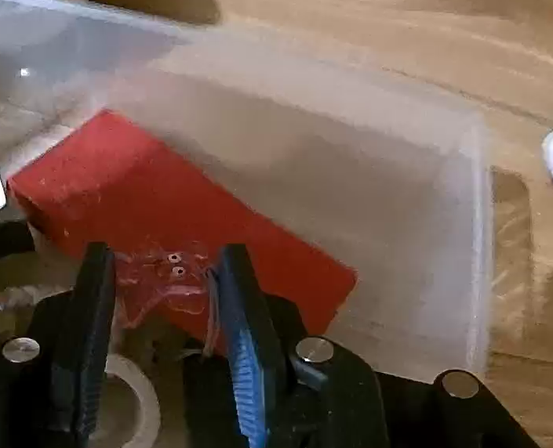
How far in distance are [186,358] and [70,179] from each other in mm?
78

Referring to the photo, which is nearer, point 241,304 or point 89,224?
point 241,304

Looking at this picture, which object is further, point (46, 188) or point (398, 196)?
point (398, 196)

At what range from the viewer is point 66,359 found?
77 mm

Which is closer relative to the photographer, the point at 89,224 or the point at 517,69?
the point at 89,224

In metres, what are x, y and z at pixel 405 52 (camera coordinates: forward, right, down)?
(0.267, 0.079, -0.097)

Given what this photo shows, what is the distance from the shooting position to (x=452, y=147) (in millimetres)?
168

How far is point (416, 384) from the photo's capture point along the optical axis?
0.09m

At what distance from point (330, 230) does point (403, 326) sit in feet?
0.17

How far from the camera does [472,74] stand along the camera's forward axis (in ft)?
0.88

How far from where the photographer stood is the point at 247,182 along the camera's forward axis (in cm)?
21.1

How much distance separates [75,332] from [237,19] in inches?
9.30

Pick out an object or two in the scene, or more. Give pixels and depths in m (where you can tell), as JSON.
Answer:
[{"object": "clear plastic bin", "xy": [477, 185]}, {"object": "tape roll", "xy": [128, 412]}, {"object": "red card", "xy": [171, 200], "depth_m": 0.171}]

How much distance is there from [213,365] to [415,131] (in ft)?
0.34

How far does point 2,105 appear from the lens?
21.3cm

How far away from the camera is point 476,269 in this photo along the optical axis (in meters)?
0.13

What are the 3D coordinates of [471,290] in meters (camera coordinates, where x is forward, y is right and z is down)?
(0.125, 0.054, 0.019)

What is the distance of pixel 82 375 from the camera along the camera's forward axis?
76 mm
